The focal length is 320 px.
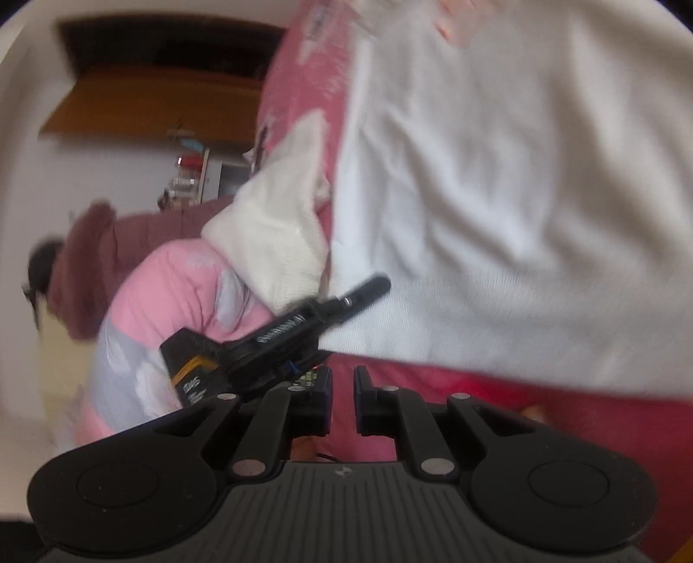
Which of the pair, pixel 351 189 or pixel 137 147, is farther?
pixel 137 147

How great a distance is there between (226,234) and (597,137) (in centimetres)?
42.2

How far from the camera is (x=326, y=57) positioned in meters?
0.434

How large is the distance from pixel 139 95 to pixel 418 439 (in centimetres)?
246.5

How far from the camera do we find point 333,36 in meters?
0.423

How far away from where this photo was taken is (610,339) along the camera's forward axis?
0.115 meters

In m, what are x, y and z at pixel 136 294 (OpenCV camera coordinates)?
(-0.276, -0.003, 0.365)

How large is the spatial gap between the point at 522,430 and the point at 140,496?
0.285ft

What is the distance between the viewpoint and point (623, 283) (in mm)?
109

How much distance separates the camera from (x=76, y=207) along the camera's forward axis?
157.7cm

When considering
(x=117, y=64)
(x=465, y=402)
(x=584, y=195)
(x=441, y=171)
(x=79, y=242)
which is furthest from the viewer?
(x=117, y=64)

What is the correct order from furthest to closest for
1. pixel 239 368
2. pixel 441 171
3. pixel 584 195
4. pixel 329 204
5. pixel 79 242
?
pixel 79 242
pixel 329 204
pixel 441 171
pixel 239 368
pixel 584 195

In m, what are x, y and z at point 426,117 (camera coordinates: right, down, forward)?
(0.065, -0.143, 0.224)

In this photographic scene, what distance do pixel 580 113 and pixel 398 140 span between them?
16.6 cm

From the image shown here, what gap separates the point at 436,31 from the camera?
20.4 cm

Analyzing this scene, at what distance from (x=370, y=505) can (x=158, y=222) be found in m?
0.780

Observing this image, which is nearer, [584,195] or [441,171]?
[584,195]

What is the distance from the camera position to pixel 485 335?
184 mm

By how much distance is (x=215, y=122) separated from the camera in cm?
171.1

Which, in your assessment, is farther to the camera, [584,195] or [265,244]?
[265,244]

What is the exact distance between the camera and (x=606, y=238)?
0.373ft

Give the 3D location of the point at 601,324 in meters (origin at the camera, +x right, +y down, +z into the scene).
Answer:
(0.124, 0.013, 0.120)

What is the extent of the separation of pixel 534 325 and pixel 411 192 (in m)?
0.141
